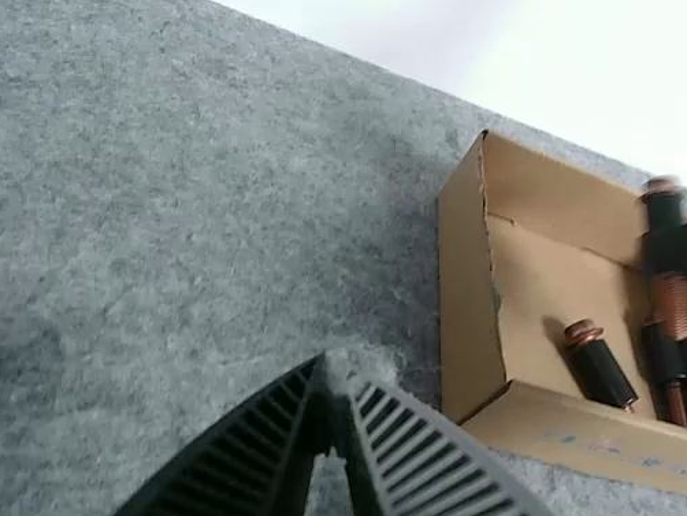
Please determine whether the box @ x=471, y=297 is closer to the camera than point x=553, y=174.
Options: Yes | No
Yes
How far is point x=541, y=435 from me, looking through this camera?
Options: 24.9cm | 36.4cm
24.9cm
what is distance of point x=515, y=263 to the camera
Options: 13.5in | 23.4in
13.5in
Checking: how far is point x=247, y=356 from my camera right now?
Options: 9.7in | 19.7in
9.7in
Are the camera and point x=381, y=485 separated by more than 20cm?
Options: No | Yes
No
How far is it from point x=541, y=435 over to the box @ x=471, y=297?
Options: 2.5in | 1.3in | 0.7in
2.5in
